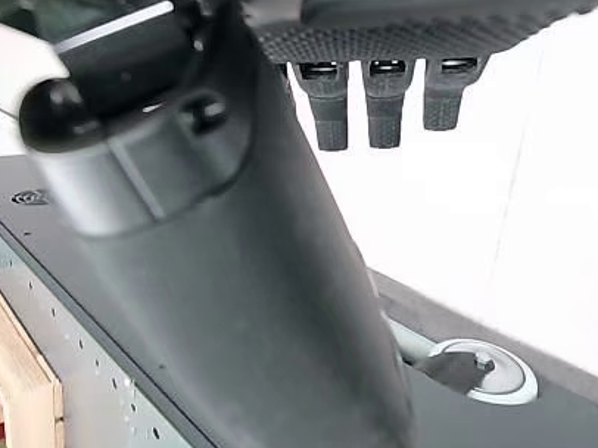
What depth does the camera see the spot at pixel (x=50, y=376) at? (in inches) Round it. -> 26in
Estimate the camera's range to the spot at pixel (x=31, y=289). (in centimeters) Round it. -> 68cm
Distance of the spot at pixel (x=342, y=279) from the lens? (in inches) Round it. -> 3in
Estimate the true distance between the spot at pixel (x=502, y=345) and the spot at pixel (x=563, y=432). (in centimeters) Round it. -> 12cm
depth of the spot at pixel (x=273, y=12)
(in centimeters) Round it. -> 6cm
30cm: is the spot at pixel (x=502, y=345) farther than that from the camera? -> yes
